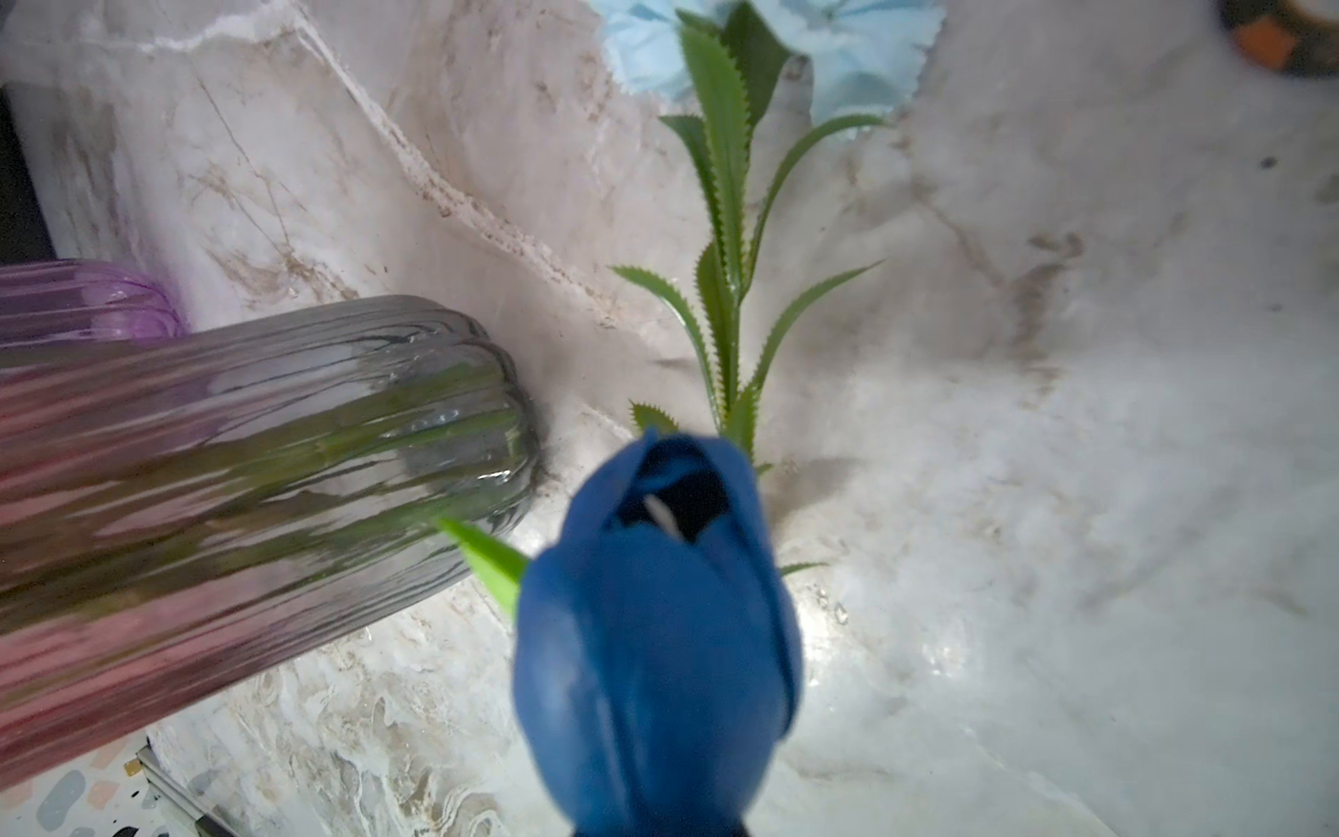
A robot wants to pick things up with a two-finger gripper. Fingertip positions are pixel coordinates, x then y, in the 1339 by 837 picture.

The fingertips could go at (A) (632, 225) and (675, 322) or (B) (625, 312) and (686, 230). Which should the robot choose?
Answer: B

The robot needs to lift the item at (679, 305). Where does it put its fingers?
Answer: [[637, 205], [725, 377]]

